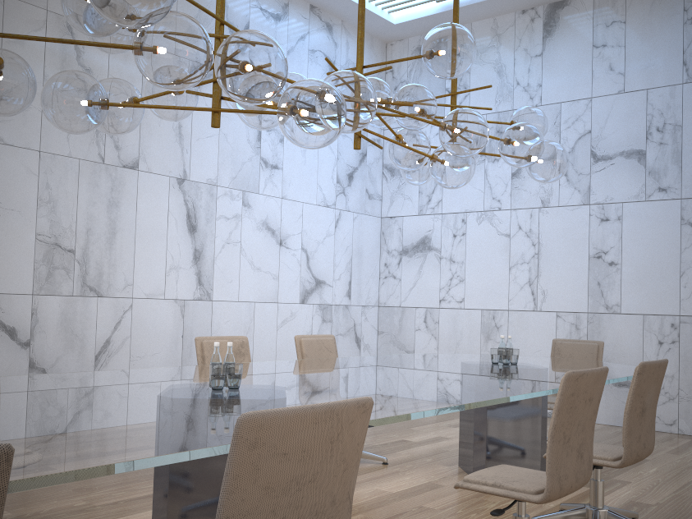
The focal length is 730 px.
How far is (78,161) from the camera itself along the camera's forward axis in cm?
670

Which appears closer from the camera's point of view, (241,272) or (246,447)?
(246,447)

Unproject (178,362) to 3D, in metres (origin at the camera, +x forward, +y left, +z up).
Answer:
(7.52, 1.73, -1.06)

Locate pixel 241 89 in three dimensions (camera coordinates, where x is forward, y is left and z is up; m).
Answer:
(2.76, 0.39, 0.64)

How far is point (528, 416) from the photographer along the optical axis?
5306 mm

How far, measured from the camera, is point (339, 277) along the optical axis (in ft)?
31.3

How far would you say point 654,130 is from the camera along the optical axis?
7.98 metres

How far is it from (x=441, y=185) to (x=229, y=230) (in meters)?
4.11

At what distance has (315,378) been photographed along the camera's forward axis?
4017mm

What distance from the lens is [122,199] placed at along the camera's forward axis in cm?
705

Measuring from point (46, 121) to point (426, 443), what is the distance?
4.45 metres

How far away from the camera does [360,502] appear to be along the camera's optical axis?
15.0 feet

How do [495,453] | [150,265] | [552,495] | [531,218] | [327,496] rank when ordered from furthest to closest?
[531,218] → [150,265] → [495,453] → [552,495] → [327,496]

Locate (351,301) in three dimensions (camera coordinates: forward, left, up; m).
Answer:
(9.73, -0.08, -0.57)

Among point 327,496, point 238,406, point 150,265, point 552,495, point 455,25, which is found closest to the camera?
point 327,496

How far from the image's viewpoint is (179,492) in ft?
10.2

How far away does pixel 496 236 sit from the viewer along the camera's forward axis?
9114 millimetres

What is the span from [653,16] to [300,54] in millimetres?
4091

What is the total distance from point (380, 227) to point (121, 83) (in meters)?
6.85

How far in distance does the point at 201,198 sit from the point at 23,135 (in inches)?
77.3

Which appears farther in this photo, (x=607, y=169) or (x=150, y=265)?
(x=607, y=169)

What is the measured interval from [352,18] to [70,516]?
734cm

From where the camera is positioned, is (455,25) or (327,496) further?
(455,25)
